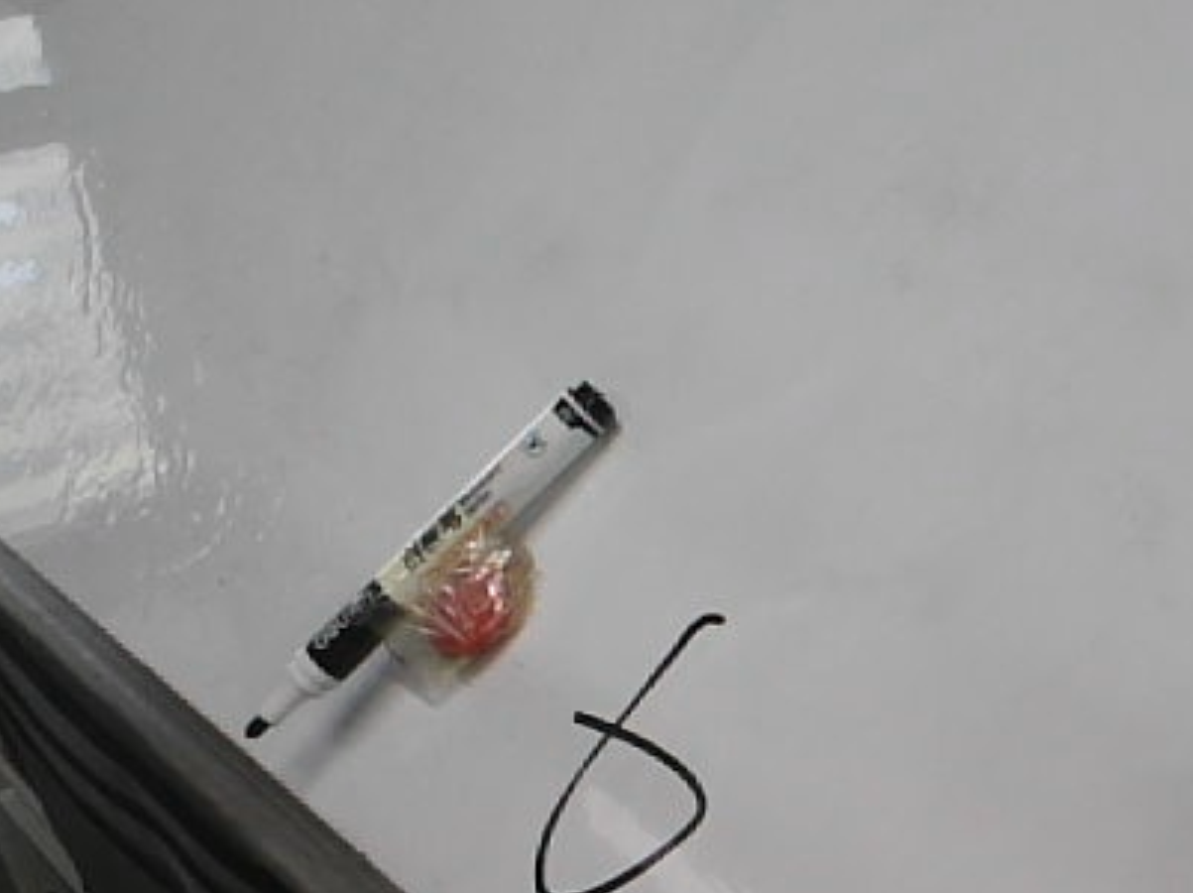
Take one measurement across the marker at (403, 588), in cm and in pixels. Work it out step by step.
Actual span: about 14.0 cm
Edges: (250, 737), (603, 396)
Span in the image = sqrt((603 - 250)^2 + (737 - 396)^2) = 491 px
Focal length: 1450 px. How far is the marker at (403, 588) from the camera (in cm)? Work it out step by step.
Depth = focal length * actual span / span in the image = 1450 * 14.0 / 491 = 41.3 cm
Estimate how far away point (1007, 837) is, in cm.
31.3
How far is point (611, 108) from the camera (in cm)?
45.5
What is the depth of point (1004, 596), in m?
0.33
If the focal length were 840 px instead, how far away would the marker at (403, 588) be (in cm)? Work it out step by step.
Depth = focal length * actual span / span in the image = 840 * 14.0 / 491 = 24.0 cm
